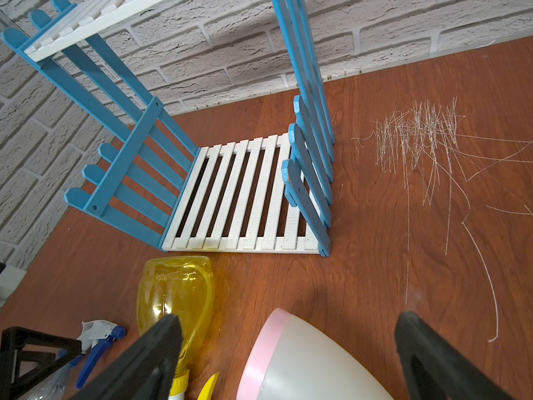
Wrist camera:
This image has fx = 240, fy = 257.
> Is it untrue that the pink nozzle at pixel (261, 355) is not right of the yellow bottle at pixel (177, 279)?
Yes
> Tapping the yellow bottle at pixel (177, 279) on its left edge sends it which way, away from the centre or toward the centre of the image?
Toward the centre
